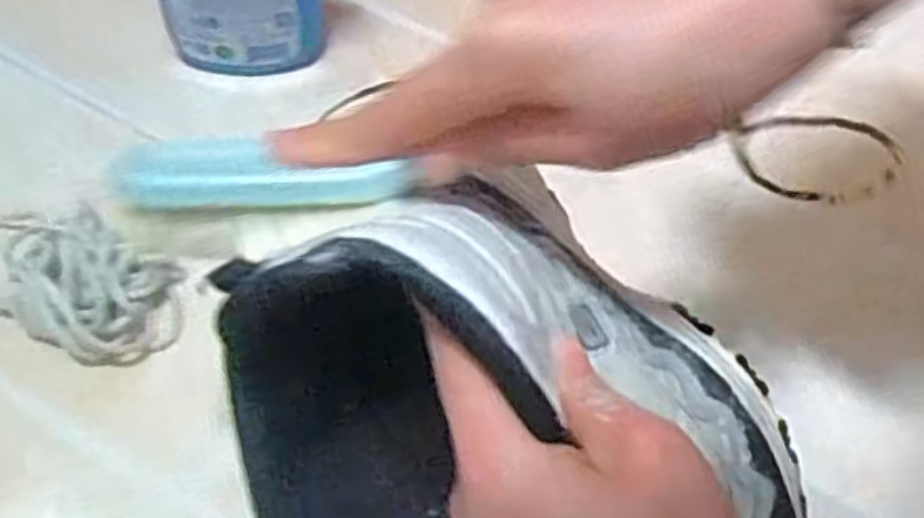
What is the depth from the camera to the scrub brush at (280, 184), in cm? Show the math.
Edge pixels: (110, 174), (414, 170)
Real size across the line of sight ≈ 8.9 cm
Size in the image = √((414 − 110)² + (174 − 170)²) = 304 px
Focal length ≈ 930 px
Distance = focal length × real size ÷ size in the image = 930 × 8.9 ÷ 304 = 27.2 cm
